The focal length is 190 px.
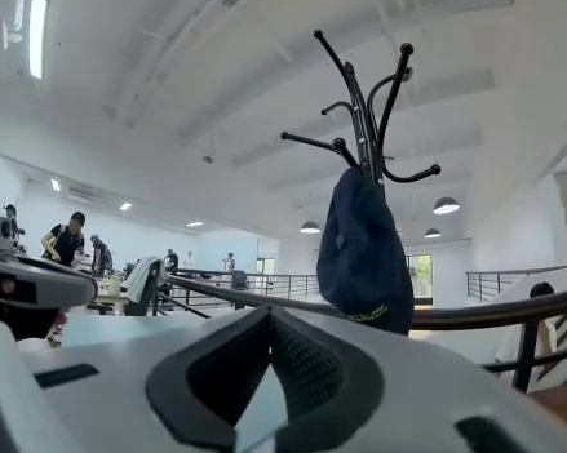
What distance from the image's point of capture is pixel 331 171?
480.1 cm

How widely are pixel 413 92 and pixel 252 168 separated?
3.90 m

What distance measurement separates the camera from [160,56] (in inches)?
66.57

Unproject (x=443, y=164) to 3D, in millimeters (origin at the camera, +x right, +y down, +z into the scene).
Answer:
(3807, -1383, 3784)

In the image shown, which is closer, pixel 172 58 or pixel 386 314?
pixel 386 314

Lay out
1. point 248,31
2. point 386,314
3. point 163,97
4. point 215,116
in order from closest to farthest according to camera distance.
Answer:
point 386,314
point 248,31
point 163,97
point 215,116

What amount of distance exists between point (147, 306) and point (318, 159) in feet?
14.05

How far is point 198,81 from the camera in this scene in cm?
232.5

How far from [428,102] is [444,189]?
9.642 ft

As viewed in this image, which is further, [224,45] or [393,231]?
[224,45]

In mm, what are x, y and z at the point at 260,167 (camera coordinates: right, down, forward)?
(-595, -1541, 4856)

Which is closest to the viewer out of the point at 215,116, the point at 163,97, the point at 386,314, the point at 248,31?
the point at 386,314

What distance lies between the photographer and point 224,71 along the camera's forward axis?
7.267 feet

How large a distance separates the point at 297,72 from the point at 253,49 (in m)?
0.67

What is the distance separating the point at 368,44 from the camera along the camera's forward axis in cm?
176.5

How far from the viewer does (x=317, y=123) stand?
336.7cm

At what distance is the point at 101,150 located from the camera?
2575mm

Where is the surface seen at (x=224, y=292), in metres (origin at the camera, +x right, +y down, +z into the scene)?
(-0.397, 0.452, 1.256)

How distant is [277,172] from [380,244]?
5004mm

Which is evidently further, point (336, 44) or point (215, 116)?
point (215, 116)

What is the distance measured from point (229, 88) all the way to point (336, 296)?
331.8cm

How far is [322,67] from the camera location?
2.20 metres

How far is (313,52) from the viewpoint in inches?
77.51
